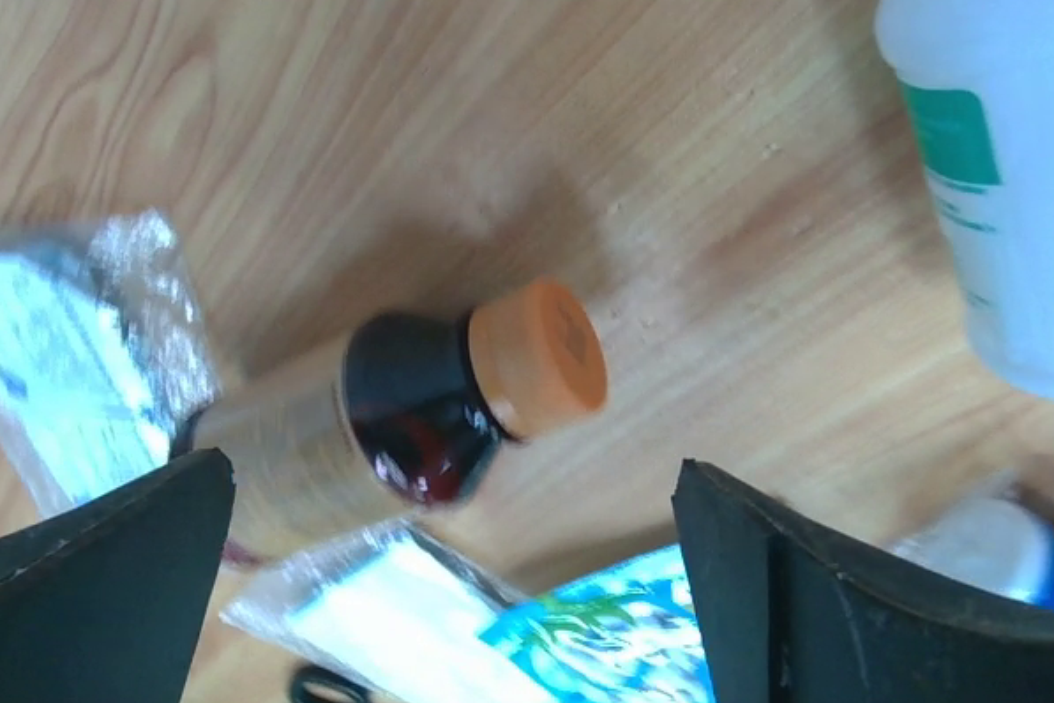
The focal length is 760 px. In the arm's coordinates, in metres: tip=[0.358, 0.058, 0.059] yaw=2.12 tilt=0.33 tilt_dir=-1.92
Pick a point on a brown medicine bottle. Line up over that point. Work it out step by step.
Brown medicine bottle: pixel (359, 437)
Spot straight below the gripper: (451, 463)
Error right in the image ≈ -0.017 m
Error up in the image ≈ 0.006 m
Image right, in the arm's axes = (cos(yaw), sin(yaw)) = (cos(2.12), sin(2.12)) = (-0.522, 0.853)
Image up, in the arm's axes = (-sin(yaw), cos(yaw)) = (-0.853, -0.522)
Move = error right × image right + error up × image up = -0.017 × (-0.522, 0.853) + 0.006 × (-0.853, -0.522) = (0.004, -0.018) m
New position = tip + move = (0.358, 0.058) + (0.004, -0.018) = (0.362, 0.040) m
Length of the move = √(0.004² + (-0.018)²) = 0.018 m
Already lined up (within 0.02 m)? 0.018 < 0.02, so yes
